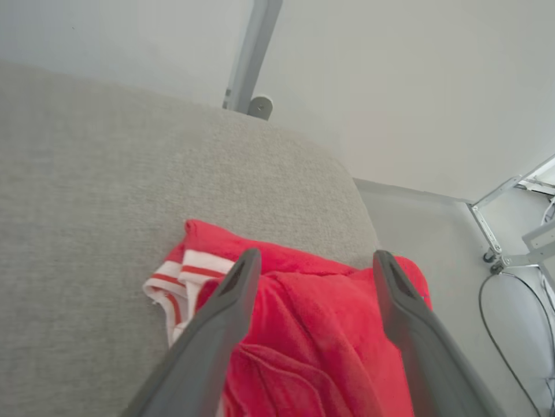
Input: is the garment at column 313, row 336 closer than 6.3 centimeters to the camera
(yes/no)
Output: no
